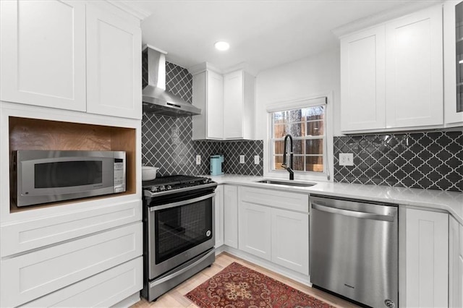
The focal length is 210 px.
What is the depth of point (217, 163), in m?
3.32
